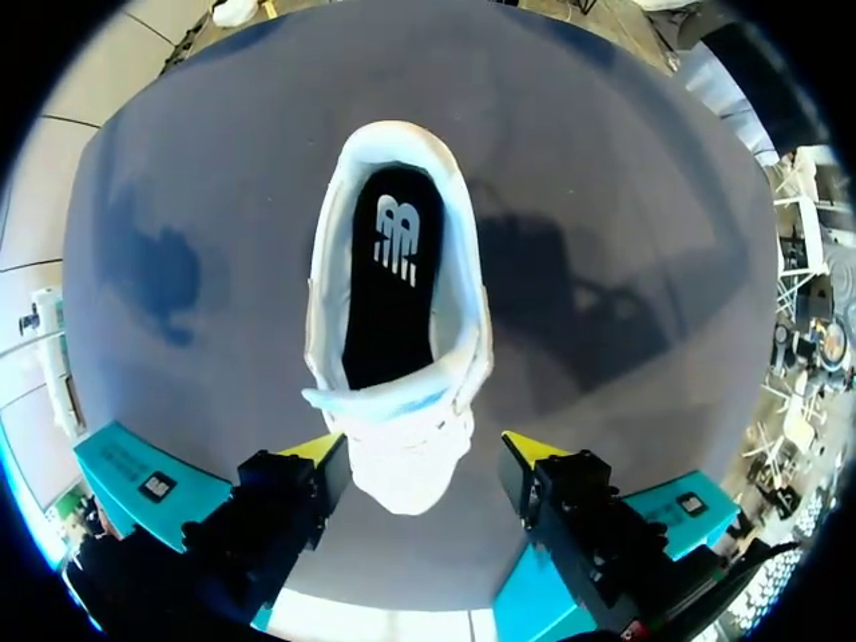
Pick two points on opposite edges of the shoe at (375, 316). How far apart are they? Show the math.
Physical size ≈ 9.0 cm
Opposite edges: (308, 313), (488, 323)
Size in pixels = √((488 - 308)² + (323 - 313)²) = 180 px
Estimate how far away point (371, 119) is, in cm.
19.7
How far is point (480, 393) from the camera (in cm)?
24.3
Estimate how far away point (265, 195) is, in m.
0.21
